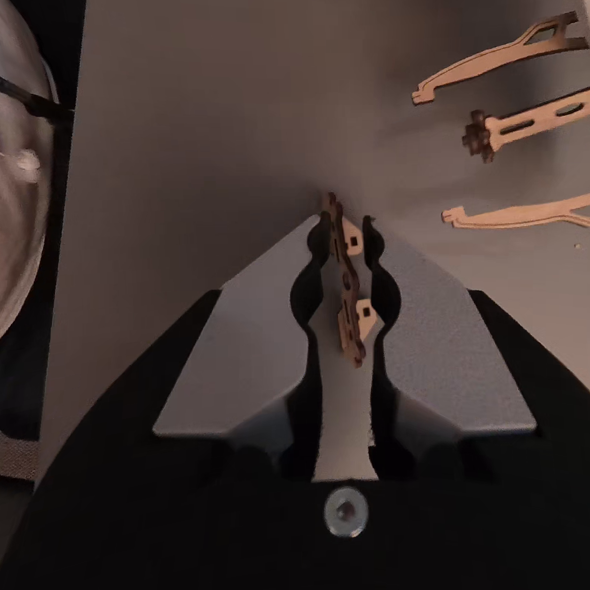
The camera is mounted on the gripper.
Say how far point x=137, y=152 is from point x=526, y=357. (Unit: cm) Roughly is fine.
17
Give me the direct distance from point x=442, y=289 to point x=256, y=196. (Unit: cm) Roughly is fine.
11
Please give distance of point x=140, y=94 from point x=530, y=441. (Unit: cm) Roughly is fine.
19
